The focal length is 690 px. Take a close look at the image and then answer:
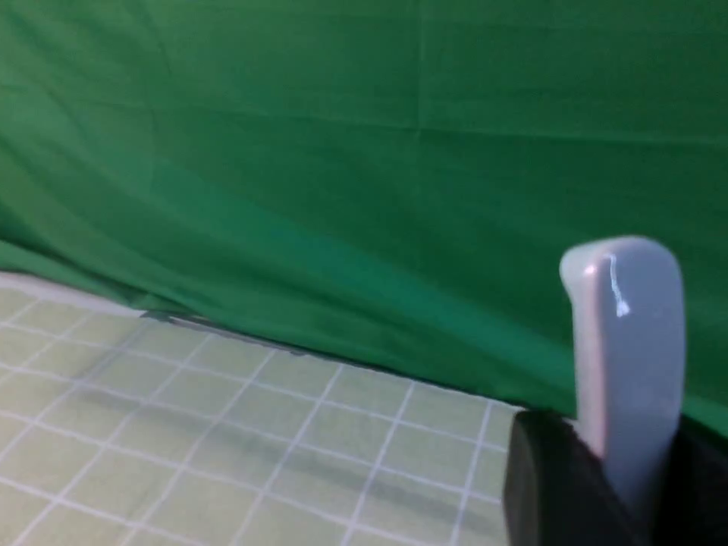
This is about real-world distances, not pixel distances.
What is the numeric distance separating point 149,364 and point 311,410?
11.6 cm

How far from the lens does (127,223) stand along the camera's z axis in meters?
0.488

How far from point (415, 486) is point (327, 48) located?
244mm

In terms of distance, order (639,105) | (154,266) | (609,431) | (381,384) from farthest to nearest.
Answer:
(154,266) > (381,384) > (639,105) > (609,431)

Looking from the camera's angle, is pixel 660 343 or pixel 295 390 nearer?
pixel 660 343

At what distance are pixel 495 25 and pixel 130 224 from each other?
0.931ft

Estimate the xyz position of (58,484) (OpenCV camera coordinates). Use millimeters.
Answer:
(-158, 110, 351)

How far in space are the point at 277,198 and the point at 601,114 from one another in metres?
0.199

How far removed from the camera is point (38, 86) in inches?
18.67

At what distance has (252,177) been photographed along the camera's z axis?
1.448 ft

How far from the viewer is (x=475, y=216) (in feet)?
1.312

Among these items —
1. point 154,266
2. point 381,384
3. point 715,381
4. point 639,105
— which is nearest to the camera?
point 639,105

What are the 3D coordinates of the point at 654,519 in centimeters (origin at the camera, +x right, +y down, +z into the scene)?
(4.5, 3.9, 10.9)

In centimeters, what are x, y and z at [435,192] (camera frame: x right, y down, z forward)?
(4.2, -4.7, 40.2)

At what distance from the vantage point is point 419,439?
39.1 centimetres

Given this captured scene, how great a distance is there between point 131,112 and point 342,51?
15.8cm

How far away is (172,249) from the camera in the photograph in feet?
1.579

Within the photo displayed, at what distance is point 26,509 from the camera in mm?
336

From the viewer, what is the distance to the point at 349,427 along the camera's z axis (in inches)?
15.67

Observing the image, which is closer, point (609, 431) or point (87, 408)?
point (609, 431)

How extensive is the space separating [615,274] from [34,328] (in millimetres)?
459

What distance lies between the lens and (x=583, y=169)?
0.366 metres

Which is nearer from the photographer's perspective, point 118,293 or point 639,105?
point 639,105
